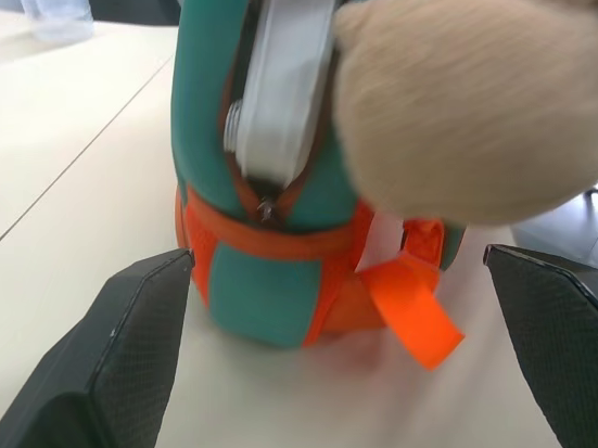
### I need to know: is pixel (116, 371) over 4 inches from the camera? Write 1 for yes and 0 for no.
0

### what depth is pixel (483, 14) at
Measure in inches. Reply in plain English.
Roughly 4.0 inches.

### What's the distance from my viewpoint to pixel (581, 292) (inches)? Reply in plain English.
Its depth is about 2.8 inches.

